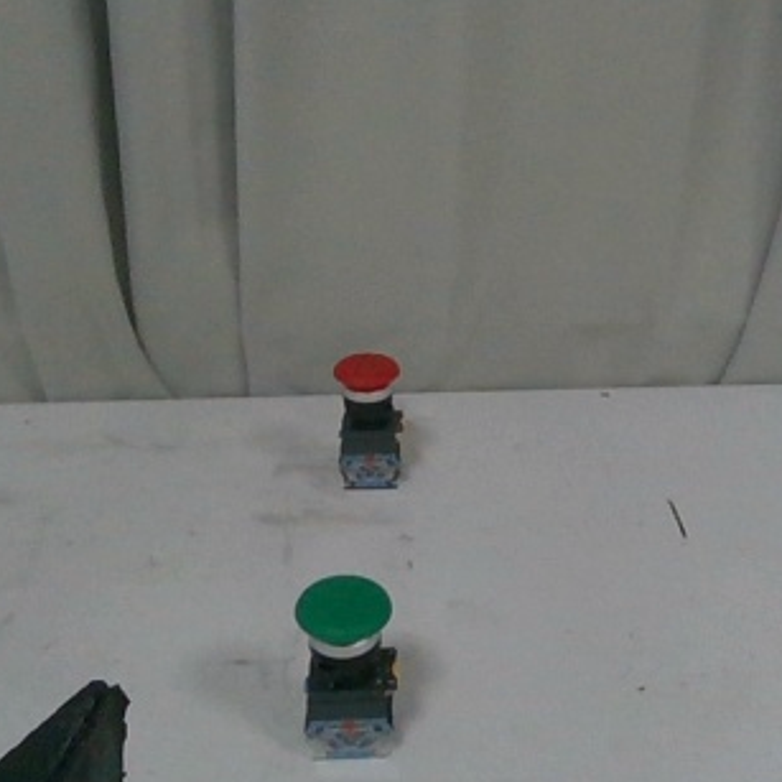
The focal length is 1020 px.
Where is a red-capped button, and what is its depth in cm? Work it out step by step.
Position in the image: (368, 370)
Opposite edges: (334, 371), (398, 371)
Apparent span = 398 - 334 = 64 px
Actual span ≈ 3.6 cm
Distance = focal length * actual span / apparent span = 1020 * 3.6 / 64 = 57.4 cm
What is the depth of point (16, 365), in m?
0.684
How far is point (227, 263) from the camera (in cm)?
63.9
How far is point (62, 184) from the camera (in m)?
0.596
